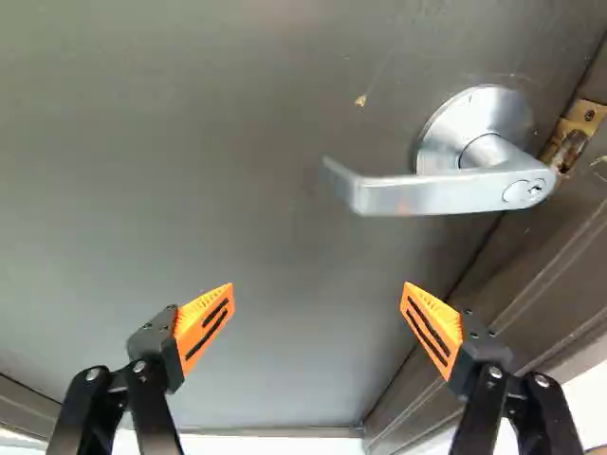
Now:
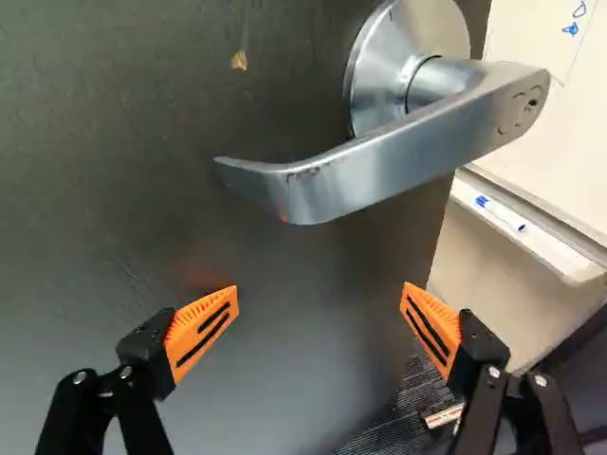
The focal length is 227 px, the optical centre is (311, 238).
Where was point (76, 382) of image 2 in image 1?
on the gripper
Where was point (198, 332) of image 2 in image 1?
on the gripper
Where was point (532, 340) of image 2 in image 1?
hidden
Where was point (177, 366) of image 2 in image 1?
on the gripper
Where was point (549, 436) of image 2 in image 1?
on the gripper
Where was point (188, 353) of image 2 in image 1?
on the gripper
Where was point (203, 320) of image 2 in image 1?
on the gripper
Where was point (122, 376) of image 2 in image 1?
on the gripper
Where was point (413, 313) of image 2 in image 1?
on the gripper
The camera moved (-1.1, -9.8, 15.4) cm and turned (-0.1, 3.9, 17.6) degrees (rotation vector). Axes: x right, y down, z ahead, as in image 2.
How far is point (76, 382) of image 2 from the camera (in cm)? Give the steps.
Same point in image 1: it moves with the camera, so can't triangulate
Estimated depth ≈ 9.6 cm
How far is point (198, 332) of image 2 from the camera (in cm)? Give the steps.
Same point in image 1: it moves with the camera, so can't triangulate
Estimated depth ≈ 13.8 cm
